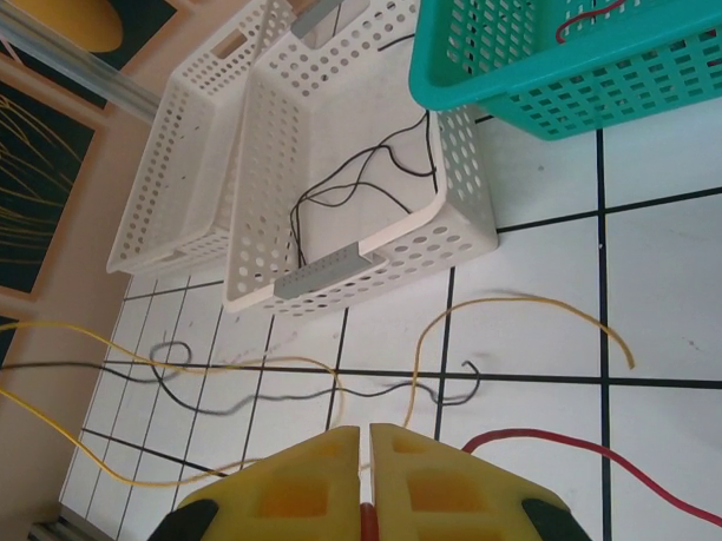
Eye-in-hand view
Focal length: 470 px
depth reading for the spot at pixel [30, 415] = 69.0 centimetres
depth of the spot at pixel [533, 130] = 29.7 centimetres
extra depth of the spot at pixel [96, 303] over the spot at pixel [460, 202] = 50.7 centimetres
